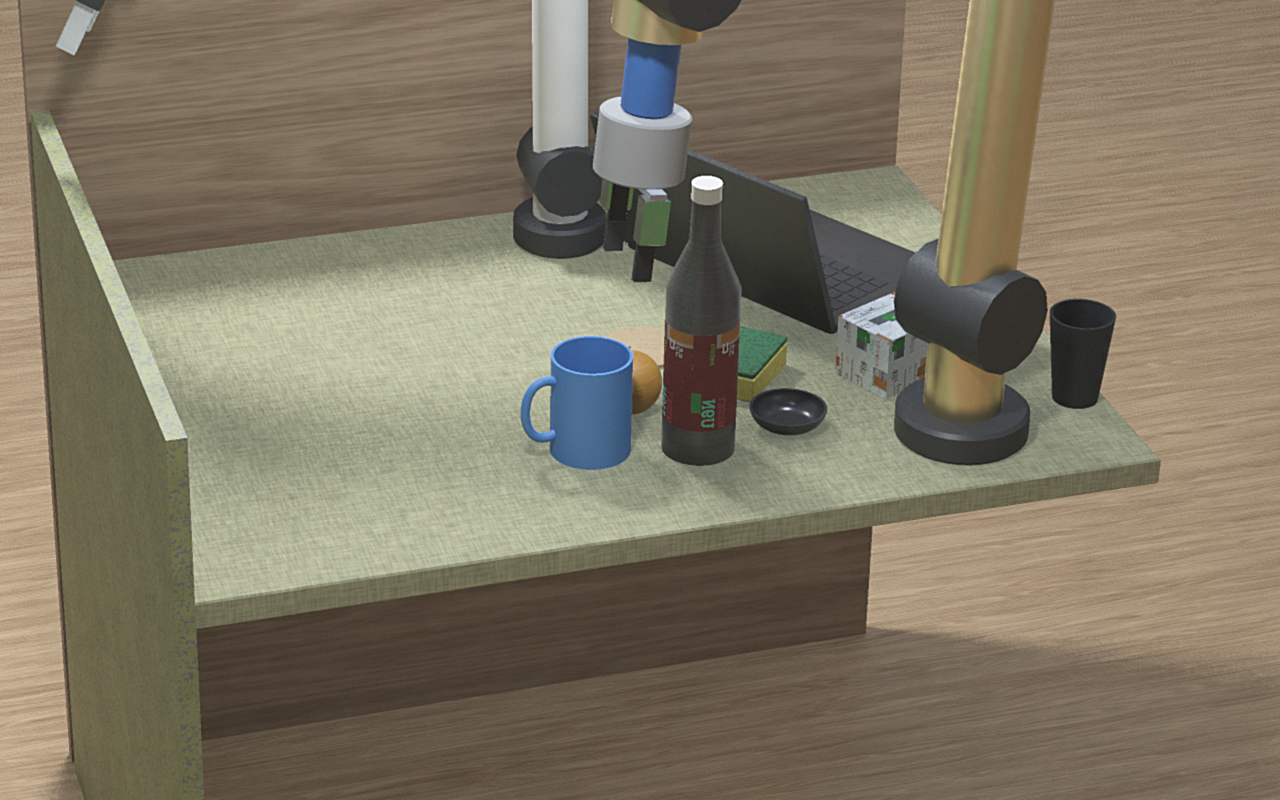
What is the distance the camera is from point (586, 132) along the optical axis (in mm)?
3957

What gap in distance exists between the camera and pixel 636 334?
3.83m

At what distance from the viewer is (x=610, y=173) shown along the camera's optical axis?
313.0cm

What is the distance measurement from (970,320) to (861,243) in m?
0.51

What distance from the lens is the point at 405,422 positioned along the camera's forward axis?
11.986ft

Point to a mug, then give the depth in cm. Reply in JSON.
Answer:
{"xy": [586, 403], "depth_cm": 353.9}

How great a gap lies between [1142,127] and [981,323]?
8.433 ft

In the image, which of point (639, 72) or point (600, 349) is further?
point (600, 349)

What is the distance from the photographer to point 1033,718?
174.42 inches

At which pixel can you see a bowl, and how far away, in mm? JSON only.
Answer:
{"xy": [788, 411], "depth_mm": 3682}

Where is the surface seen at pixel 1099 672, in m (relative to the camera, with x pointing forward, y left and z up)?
(4.525, -0.590, -0.350)

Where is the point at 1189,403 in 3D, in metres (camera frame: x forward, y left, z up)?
(5.154, -0.804, -0.005)

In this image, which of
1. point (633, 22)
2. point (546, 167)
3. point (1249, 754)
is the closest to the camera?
point (633, 22)

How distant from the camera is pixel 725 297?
350.4 centimetres

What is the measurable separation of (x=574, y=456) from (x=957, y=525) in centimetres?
136.6

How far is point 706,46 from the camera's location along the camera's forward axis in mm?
4105

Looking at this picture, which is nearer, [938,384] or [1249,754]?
[938,384]

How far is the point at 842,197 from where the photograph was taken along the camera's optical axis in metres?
4.14

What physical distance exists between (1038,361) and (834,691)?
2.658 feet
